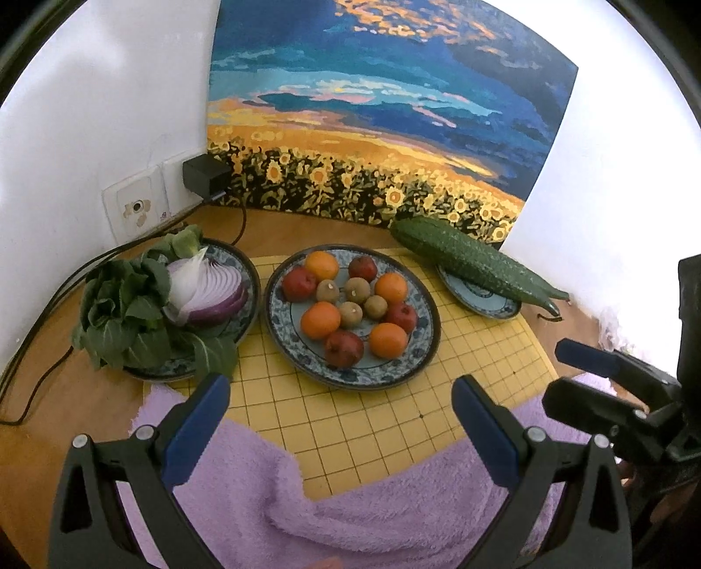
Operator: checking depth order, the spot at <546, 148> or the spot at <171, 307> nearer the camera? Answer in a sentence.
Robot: In the comparison between the spot at <546, 148> and the spot at <171, 307>, the closer to the camera is the spot at <171, 307>.
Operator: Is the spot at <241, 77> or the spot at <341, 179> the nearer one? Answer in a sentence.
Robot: Of the spot at <341, 179> and the spot at <241, 77>, the one nearer the lens is the spot at <241, 77>.
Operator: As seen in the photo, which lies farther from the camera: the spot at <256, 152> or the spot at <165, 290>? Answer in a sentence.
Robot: Checking the spot at <256, 152> against the spot at <165, 290>, the farther from the camera turns out to be the spot at <256, 152>.
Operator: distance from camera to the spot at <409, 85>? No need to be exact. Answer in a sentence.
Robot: The distance between the lens and the spot at <409, 85> is 0.24 meters.
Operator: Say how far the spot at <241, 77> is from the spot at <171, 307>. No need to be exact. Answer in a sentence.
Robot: The spot at <241, 77> and the spot at <171, 307> sit about 0.29 meters from each other.
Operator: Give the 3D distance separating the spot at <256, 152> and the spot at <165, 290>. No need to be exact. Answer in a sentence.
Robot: Measured in 3D, the distance from the spot at <256, 152> to the spot at <165, 290> is 0.25 meters.
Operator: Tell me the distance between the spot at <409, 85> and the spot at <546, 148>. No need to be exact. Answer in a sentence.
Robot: The estimated distance from the spot at <546, 148> to the spot at <409, 85> is 0.23 meters.
